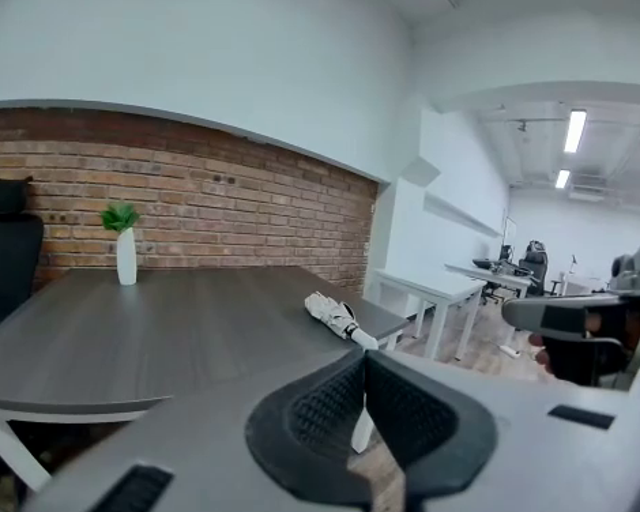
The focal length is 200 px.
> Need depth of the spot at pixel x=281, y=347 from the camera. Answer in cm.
48.7 centimeters.
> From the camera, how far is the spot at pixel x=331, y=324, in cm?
55.2 centimeters.
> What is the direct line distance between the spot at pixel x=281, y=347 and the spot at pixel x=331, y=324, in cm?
14.7 centimeters.
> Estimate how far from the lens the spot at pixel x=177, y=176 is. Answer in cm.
87.8 centimeters.
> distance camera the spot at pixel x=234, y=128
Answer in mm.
865 millimeters.
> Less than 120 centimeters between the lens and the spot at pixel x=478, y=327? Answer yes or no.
No.
